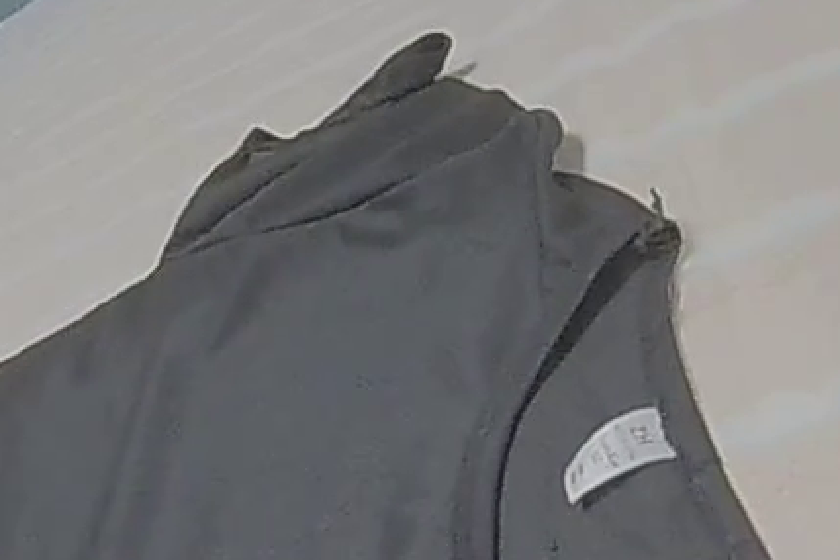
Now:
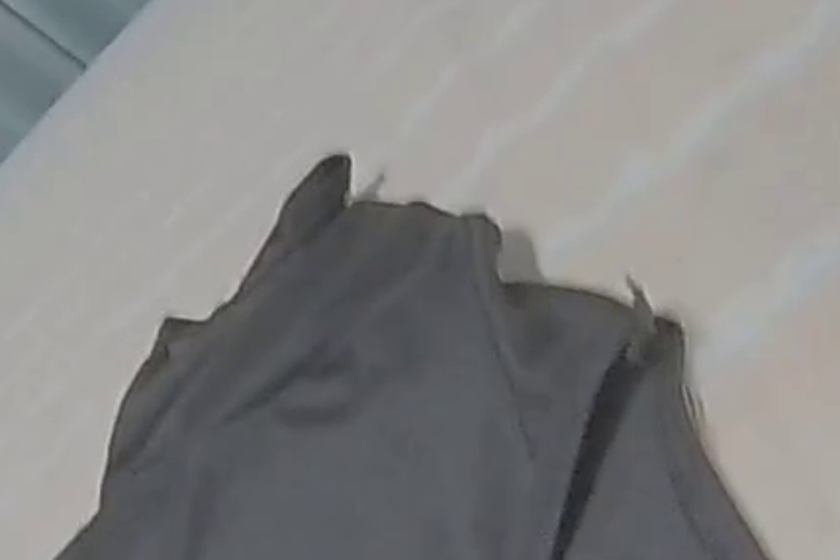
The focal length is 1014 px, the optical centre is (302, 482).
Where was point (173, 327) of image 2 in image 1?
[258, 139]
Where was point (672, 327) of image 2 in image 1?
[675, 234]
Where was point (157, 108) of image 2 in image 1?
out of view
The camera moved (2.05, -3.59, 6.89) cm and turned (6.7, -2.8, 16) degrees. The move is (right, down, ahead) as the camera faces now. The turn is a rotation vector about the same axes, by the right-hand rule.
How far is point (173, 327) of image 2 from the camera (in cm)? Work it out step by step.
In image 1: (258, 139)
Lens distortion: too large to triangulate
Depth by eye ~ 43.4 cm
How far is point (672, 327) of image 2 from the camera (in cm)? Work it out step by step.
In image 1: (675, 234)
Lens distortion: too large to triangulate
Depth by eye ~ 24.3 cm
